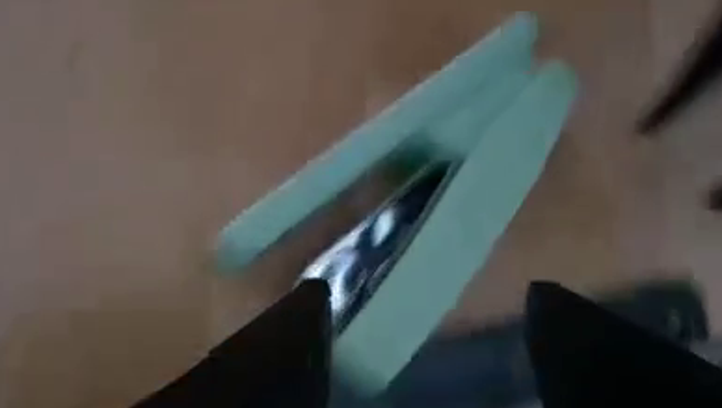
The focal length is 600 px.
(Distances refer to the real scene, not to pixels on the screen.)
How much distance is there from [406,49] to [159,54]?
0.288 ft

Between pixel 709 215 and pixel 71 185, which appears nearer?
pixel 71 185

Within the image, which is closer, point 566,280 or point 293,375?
point 293,375

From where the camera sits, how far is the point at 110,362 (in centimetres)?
16.3

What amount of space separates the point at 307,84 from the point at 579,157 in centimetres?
11.3

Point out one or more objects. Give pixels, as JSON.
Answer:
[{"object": "stapler", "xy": [404, 207]}]

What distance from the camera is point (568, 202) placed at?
0.231 m

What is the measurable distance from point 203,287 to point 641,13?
230 millimetres

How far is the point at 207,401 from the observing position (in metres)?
0.063

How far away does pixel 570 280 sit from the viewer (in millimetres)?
222

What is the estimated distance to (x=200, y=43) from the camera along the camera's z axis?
196 mm

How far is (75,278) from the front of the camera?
0.543ft

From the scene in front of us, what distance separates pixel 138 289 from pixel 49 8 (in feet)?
0.294

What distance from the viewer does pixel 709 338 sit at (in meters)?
0.239

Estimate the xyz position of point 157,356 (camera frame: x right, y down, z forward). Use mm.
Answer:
(-57, 42, 168)

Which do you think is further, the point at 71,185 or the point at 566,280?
the point at 566,280

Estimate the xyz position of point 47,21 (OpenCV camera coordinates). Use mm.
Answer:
(-94, -55, 180)

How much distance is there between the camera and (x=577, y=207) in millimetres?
232
